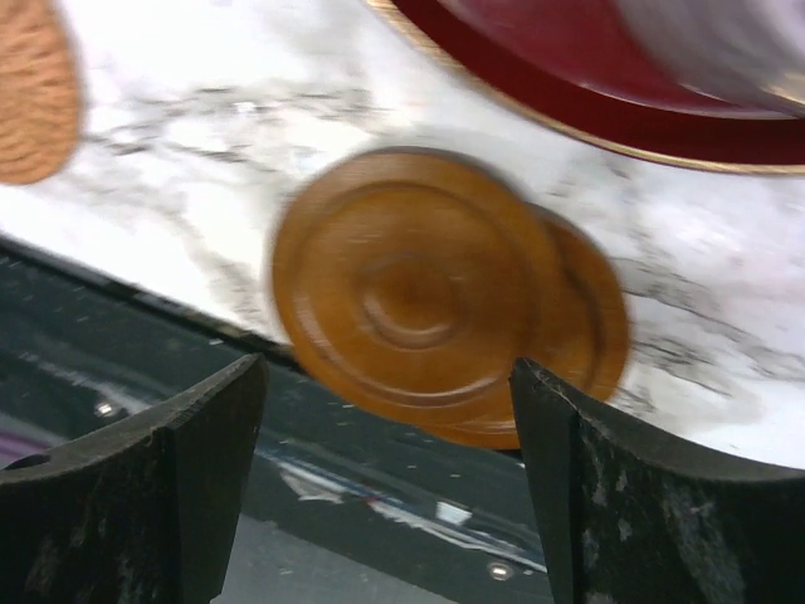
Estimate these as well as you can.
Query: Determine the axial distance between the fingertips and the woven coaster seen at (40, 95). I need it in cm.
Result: 10.9 cm.
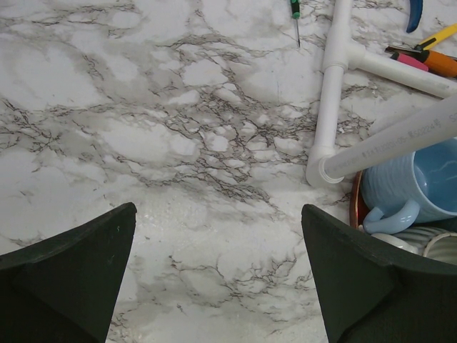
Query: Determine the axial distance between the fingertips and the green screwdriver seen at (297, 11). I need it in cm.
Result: 36.7 cm.
